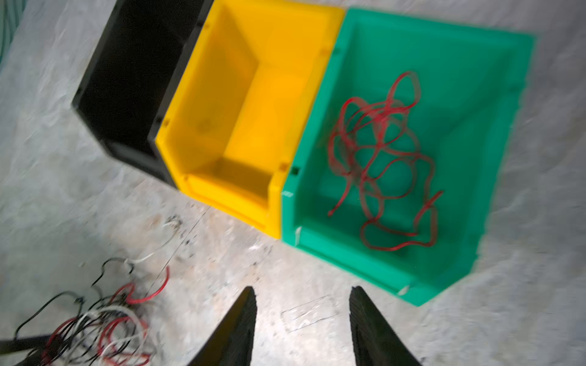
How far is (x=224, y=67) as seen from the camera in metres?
0.206

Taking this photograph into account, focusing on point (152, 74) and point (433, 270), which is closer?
point (433, 270)

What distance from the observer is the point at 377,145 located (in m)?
0.202

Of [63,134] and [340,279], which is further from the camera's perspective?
[63,134]

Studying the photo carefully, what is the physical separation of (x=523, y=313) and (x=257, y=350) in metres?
0.237

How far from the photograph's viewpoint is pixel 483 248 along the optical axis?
7.03 inches

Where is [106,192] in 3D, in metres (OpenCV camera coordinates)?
(-0.269, 0.016, 0.283)

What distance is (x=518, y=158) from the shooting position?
0.182m

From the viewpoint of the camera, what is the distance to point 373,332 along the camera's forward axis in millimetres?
68

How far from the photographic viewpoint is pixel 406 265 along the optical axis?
154 mm

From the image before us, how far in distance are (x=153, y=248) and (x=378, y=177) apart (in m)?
0.274

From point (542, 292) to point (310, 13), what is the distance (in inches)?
11.00

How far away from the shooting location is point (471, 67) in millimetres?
140

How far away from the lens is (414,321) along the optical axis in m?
0.183

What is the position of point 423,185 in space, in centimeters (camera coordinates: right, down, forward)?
(11.3, 0.4, 19.2)

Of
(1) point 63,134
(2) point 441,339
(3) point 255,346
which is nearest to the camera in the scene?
(2) point 441,339

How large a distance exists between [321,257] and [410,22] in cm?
17.6
